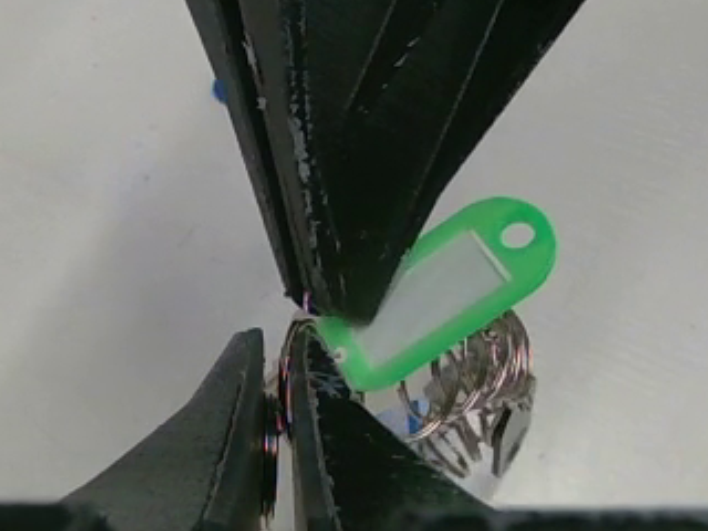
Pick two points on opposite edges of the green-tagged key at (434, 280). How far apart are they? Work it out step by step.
Real size ≈ 1.9 cm
Edge pixels: (414, 249), (470, 334)
Size in pixels = √((470 − 414)² + (334 − 249)²) = 102 px
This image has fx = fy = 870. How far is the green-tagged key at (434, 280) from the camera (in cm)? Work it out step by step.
Distance from the camera = focal length × real size / size in pixels = 870 × 1.9 / 102 = 16.2 cm
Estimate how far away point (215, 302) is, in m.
0.349
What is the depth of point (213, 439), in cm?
9.6
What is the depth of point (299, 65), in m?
0.136
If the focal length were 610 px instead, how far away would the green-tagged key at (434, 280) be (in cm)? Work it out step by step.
Distance from the camera = focal length × real size / size in pixels = 610 × 1.9 / 102 = 11.4 cm
